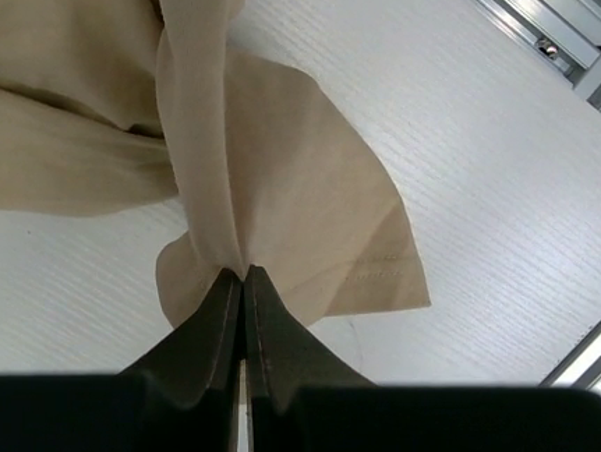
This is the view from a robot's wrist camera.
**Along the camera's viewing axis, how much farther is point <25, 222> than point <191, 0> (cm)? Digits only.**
7.4

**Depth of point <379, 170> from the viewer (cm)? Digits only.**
23.2

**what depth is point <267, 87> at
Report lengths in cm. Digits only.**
20.3

